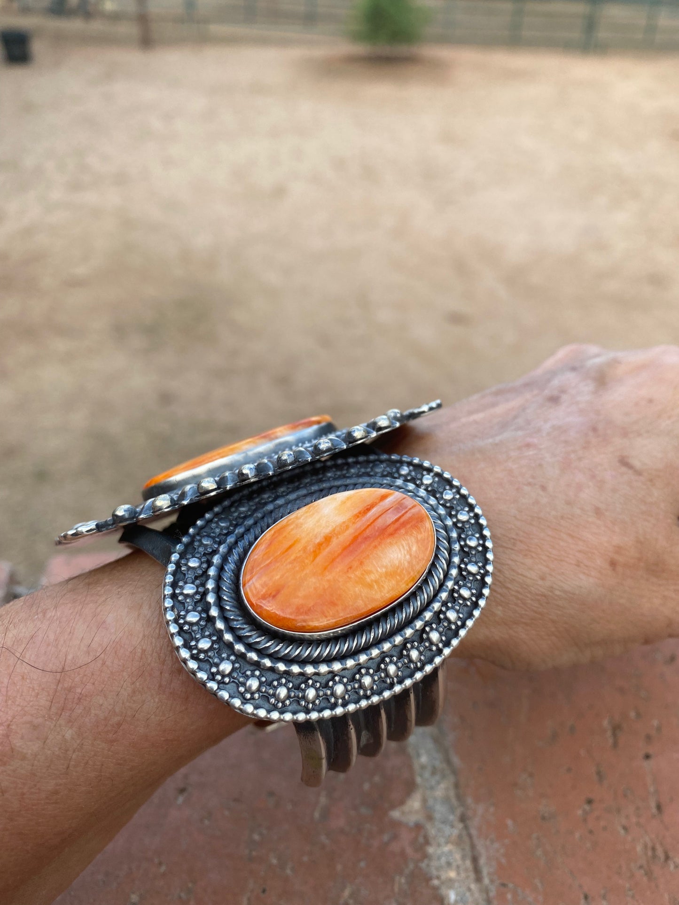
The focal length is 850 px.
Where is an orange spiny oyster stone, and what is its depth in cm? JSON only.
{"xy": [339, 560], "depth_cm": 18.2}
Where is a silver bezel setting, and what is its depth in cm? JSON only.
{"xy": [246, 472], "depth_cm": 19.1}
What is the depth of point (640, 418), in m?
0.241
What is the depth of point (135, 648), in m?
0.193
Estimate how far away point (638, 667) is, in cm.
24.4
